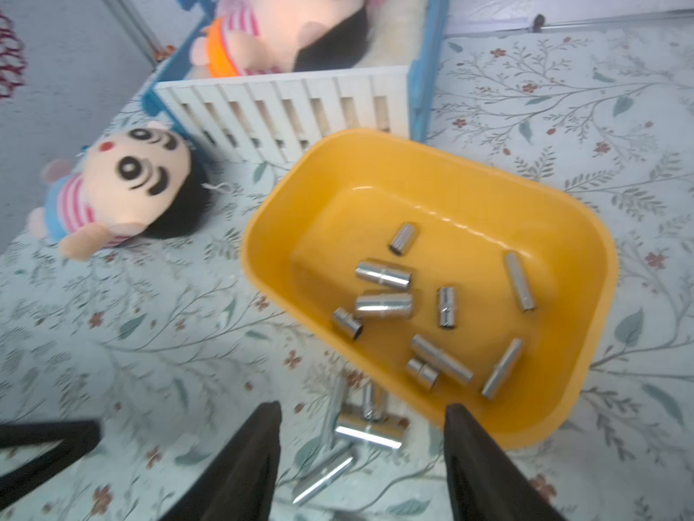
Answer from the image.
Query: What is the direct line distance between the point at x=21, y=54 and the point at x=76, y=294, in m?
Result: 0.408
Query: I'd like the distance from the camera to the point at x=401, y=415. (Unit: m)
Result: 0.220
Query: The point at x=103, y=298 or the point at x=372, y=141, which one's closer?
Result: point at x=372, y=141
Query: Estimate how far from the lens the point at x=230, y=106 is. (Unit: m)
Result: 0.312
